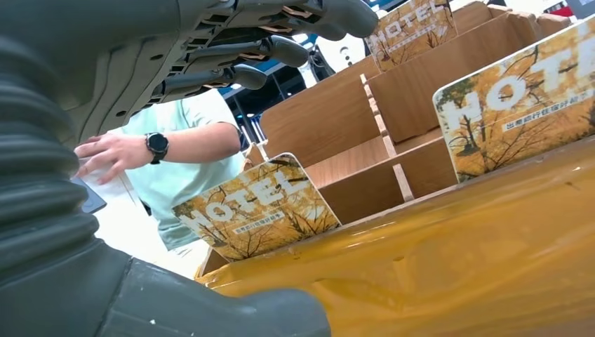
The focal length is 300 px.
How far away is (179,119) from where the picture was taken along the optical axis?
0.924m

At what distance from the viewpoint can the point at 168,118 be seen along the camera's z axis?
0.927m

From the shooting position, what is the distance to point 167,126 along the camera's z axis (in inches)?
36.65

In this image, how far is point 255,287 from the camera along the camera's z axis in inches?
4.88
